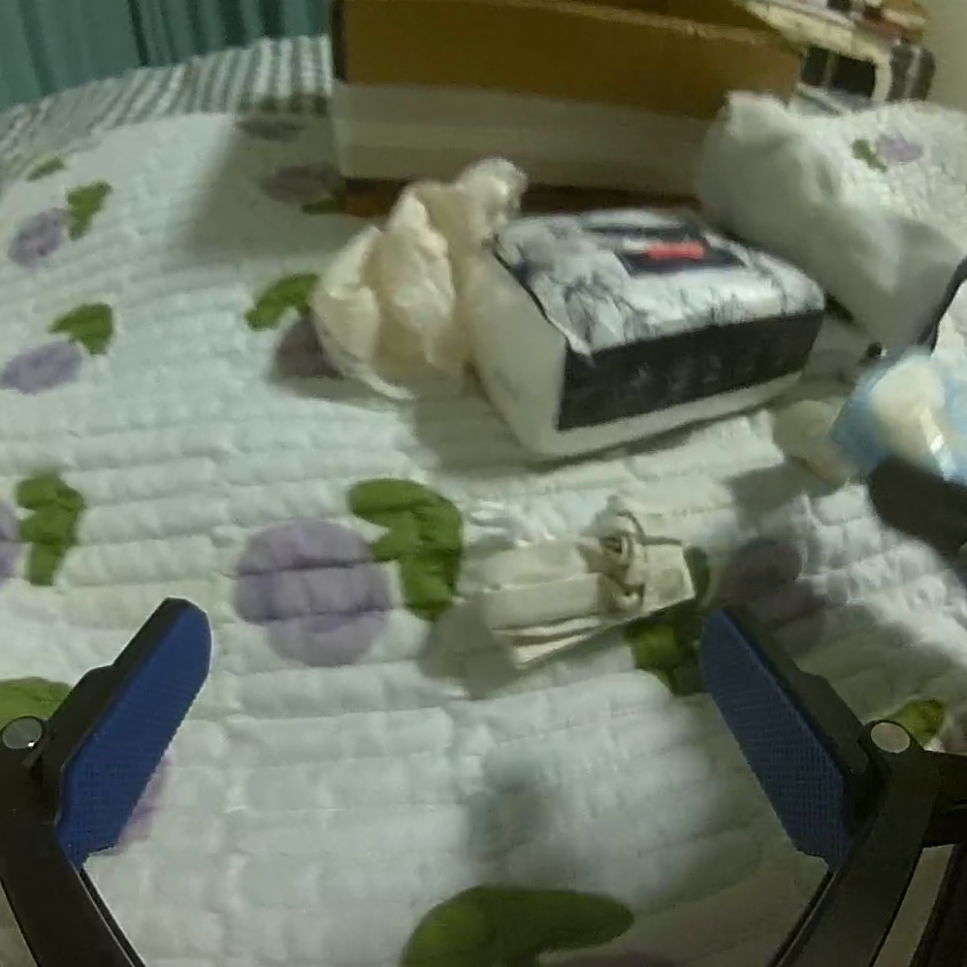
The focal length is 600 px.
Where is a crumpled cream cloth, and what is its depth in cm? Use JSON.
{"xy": [418, 282], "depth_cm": 19.2}
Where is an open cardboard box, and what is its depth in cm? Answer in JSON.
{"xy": [544, 49], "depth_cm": 20.6}
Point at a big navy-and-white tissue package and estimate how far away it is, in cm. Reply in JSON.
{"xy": [651, 321], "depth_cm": 16.1}
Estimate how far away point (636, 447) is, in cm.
19.9
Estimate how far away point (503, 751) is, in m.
0.14
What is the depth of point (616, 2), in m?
0.32
